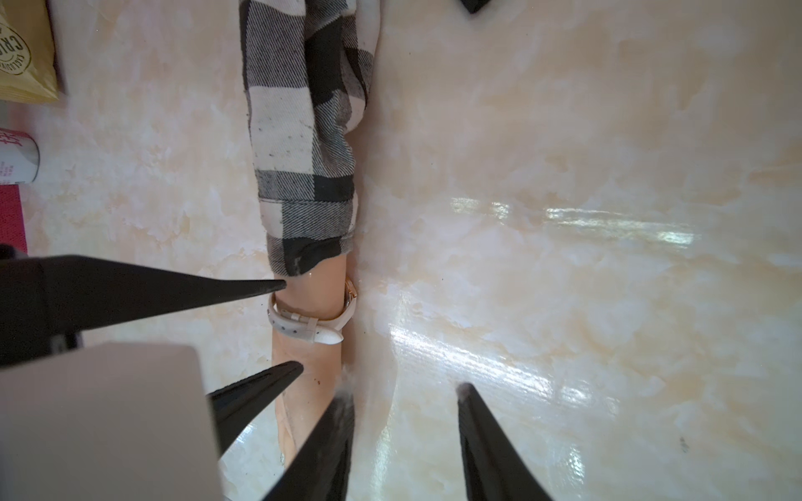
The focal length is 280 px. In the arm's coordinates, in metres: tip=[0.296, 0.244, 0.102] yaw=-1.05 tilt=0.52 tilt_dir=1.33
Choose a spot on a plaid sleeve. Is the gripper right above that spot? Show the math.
Plaid sleeve: pixel (307, 42)
Going straight down, the gripper lands at: (455, 317)
Error right in the picture ≈ -0.069 m
Error up in the picture ≈ 0.141 m
Picture right, in the arm's axes = (cos(yaw), sin(yaw)) = (cos(-1.05), sin(-1.05)) = (0.498, -0.867)
Picture up, in the arm's axes = (-sin(yaw), cos(yaw)) = (0.867, 0.498)
Move = error right · picture right + error up · picture up = -0.069 · (0.498, -0.867) + 0.141 · (0.867, 0.498) = (0.088, 0.130) m
Goal = tip + move = (0.296, 0.244) + (0.088, 0.130) = (0.384, 0.374) m
Length of the move = √(0.088² + 0.130²) = 0.157 m
Lined up (within 0.02 m)? 0.157 ≥ 0.02, so no
